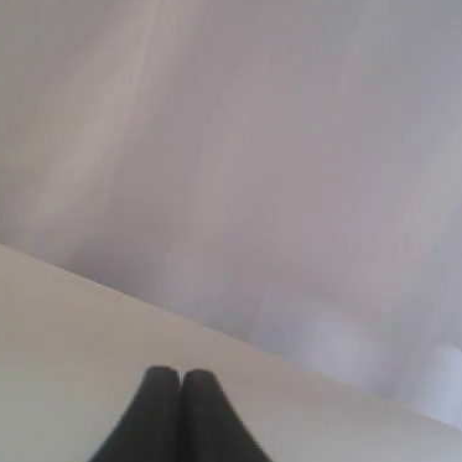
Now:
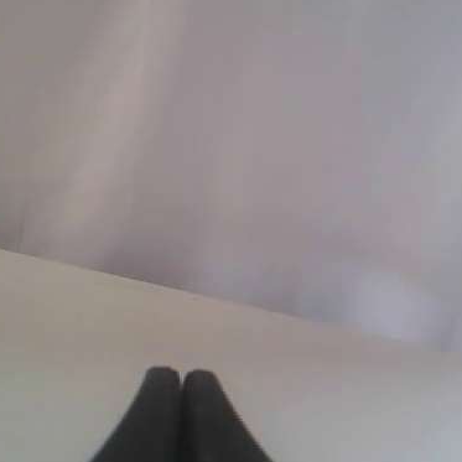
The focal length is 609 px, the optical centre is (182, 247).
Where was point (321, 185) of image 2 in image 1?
[295, 220]
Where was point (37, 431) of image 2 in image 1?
out of view
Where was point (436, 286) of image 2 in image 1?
[388, 336]
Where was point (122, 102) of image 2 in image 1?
[114, 105]
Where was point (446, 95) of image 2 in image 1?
[426, 156]
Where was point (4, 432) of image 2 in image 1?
out of view
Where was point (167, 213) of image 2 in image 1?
[140, 222]
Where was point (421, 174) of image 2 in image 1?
[391, 226]
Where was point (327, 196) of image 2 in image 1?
[299, 232]
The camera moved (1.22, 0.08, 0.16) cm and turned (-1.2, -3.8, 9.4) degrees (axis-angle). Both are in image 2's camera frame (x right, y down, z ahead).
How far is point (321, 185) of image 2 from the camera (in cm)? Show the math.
In image 1: (295, 220)
Lens distortion: small
Corrected for the turn = (295, 220) rotated by (1.2, 3.8, -9.4) degrees = (330, 185)
Shift in x = 330 - 321 = 9 px, too small to triangulate
Depth ≈ 77.8 cm
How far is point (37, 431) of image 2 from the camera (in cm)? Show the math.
In image 1: out of view, so can't triangulate
Depth ≈ 49.6 cm
